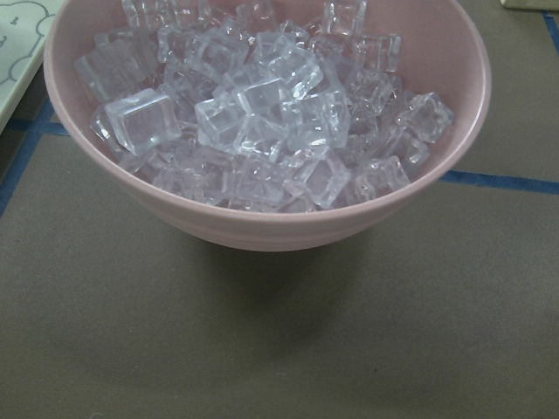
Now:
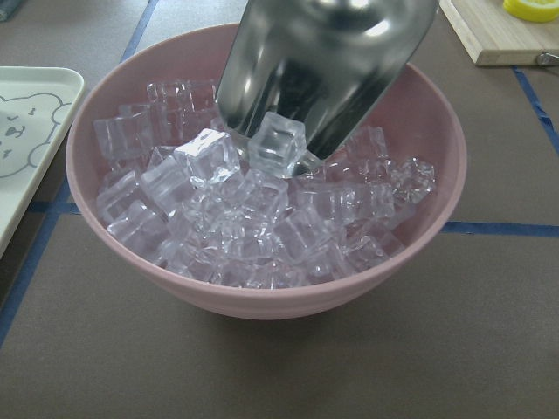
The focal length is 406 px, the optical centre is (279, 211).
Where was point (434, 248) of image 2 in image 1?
[439, 198]
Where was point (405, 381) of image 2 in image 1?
[396, 330]
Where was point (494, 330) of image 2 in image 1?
[492, 285]
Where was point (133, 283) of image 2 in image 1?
[118, 211]
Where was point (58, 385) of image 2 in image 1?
[35, 310]
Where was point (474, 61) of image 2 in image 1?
[502, 2]
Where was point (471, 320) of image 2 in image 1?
[469, 274]
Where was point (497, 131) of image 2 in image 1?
[518, 80]
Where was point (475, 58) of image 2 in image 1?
[503, 0]
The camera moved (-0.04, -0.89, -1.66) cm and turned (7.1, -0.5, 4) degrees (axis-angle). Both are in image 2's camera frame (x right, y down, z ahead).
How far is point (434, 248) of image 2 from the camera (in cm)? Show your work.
In image 1: (439, 198)
Lens distortion: small
Corrected for the turn = (439, 198) rotated by (-7.1, 0.5, -4) degrees = (444, 237)
Parallax in y = 237 − 248 = -11 px
Pixels from centre = 237 − 211 = 26 px
Depth = (focal length × move down − pixels from centre × move ahead) ÷ parallax = (406 × (-0.89) − 26 × (-1.66)) ÷ (-11) = (-361.34 − (-43.16)) ÷ (-11) = -318.18 ÷ (-11) = 28.9 cm
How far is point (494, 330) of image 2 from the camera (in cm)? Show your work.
In image 1: (492, 285)
Lens distortion: small
Corrected for the turn = (492, 285) rotated by (-7.1, 0.5, -4) degrees = (509, 323)
Parallax in x = 509 − 494 = 15 px
Pixels from centre = 509 − 279 = 230 px
Depth = (focal length × move right − pixels from centre × move ahead) ÷ parallax = (406 × (-0.04) − 230 × (-1.66)) ÷ 15 = (-16.24 − (-381.8)) ÷ 15 = 365.56 ÷ 15 = 24.4 cm
